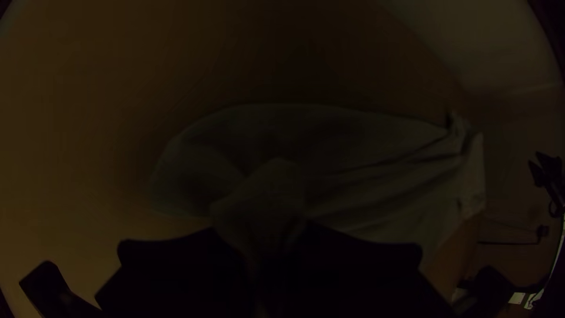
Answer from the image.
line length the spot at 232,65 to the spot at 376,89 (centimeters)	14
line length the spot at 121,72 to the spot at 226,84 (centimeters)	7
line length the spot at 123,133 to the spot at 251,53 (centimeters)	10
